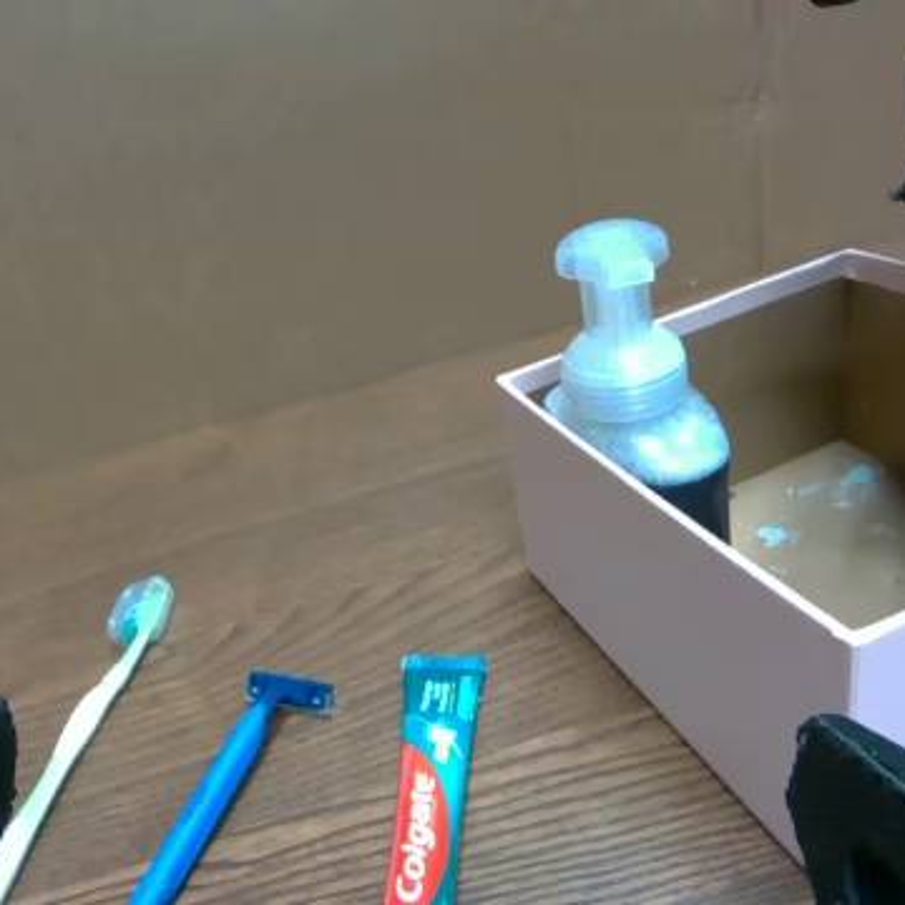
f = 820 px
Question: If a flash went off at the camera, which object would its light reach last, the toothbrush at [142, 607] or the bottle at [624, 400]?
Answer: the toothbrush

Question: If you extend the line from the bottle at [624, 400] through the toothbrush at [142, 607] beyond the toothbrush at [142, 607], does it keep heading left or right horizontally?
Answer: left

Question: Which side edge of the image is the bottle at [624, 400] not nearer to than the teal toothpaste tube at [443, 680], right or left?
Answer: left

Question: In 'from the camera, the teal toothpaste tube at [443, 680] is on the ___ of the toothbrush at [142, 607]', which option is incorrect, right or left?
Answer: left

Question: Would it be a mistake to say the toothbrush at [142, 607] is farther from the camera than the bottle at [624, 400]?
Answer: no

